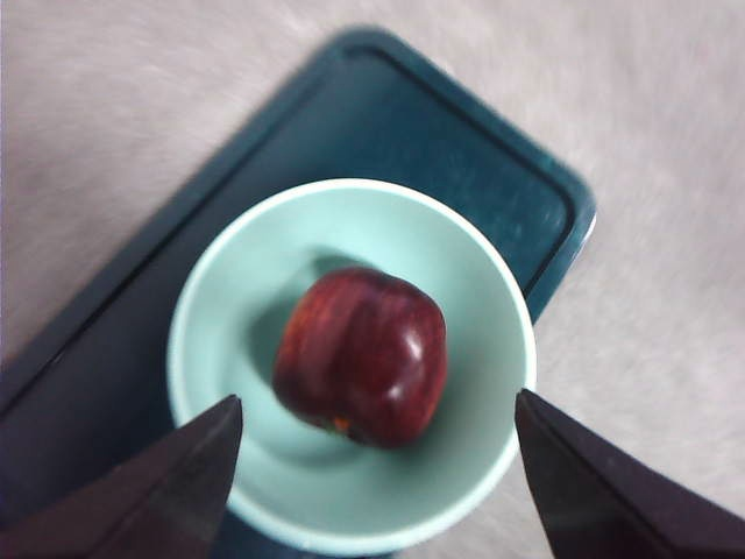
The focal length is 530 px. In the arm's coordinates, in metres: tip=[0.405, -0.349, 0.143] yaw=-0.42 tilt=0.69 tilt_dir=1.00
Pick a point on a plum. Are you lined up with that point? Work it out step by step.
Plum: pixel (362, 355)
Where the gripper would land if lowered straight down: (361, 425)
Gap right in the image: about -0.001 m
Gap up in the image: about 0.024 m
Image right, in the arm's axes = (cos(yaw), sin(yaw)) = (cos(-0.42), sin(-0.42)) = (0.913, -0.408)
Image up, in the arm's axes = (-sin(yaw), cos(yaw)) = (0.408, 0.913)
Move = gap right * image right + gap up * image up = -0.001 * (0.913, -0.408) + 0.024 * (0.408, 0.913) = (0.009, 0.022) m
Goal = tip + move = (0.405, -0.349) + (0.009, 0.022) = (0.414, -0.327) m
Distance to move = sqrt(0.009^2 + 0.022^2) = 0.024 m
Lined up (within 0.02 m)? 0.024 >= 0.02, so no
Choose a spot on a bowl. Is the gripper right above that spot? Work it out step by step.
Bowl: pixel (211, 338)
Where the gripper would land if lowered straight down: (361, 425)
Gap right in the image: about -0.055 m
Gap up in the image: about 0.031 m
Image right, in the arm's axes = (cos(yaw), sin(yaw)) = (cos(-0.42), sin(-0.42)) = (0.913, -0.408)
Image up, in the arm's axes = (-sin(yaw), cos(yaw)) = (0.408, 0.913)
Move = gap right * image right + gap up * image up = -0.055 * (0.913, -0.408) + 0.031 * (0.408, 0.913) = (-0.038, 0.051) m
Goal = tip + move = (0.405, -0.349) + (-0.038, 0.051) = (0.367, -0.298) m
Distance to move = sqrt((-0.038)^2 + 0.051^2) = 0.064 m
Lined up (within 0.02 m)? 0.064 >= 0.02, so no
